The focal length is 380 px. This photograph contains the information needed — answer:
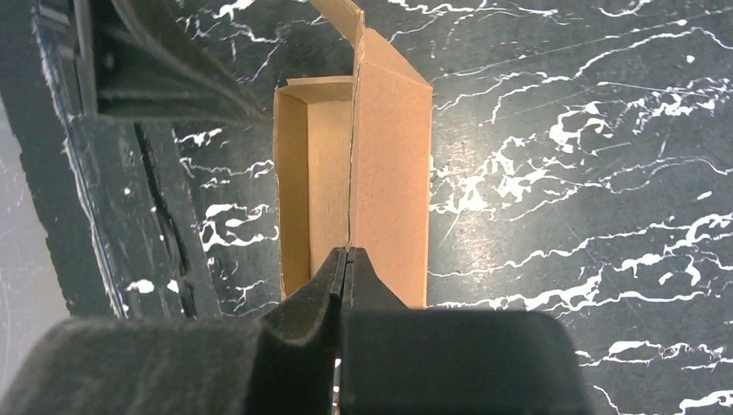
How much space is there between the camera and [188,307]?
352mm

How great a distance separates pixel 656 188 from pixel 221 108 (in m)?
0.315

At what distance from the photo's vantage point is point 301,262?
0.310m

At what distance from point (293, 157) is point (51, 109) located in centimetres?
24.0

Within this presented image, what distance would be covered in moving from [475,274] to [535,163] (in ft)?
0.332

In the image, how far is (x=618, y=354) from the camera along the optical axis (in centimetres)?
30.7

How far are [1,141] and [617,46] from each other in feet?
1.762

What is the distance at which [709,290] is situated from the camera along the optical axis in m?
0.292

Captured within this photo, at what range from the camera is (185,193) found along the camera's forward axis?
0.336 m

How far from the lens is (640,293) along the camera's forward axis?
0.980 feet

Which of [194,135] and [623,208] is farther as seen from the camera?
[194,135]

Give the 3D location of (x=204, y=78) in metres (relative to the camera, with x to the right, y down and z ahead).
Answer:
(-0.071, -0.058, 0.163)

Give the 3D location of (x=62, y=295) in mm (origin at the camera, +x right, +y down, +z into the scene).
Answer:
(-297, 82, 362)

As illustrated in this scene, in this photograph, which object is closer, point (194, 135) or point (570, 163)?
point (570, 163)

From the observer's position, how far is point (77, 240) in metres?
0.352

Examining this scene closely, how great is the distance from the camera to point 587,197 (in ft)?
0.964

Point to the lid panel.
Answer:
(391,164)

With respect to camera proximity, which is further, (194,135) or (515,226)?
(194,135)
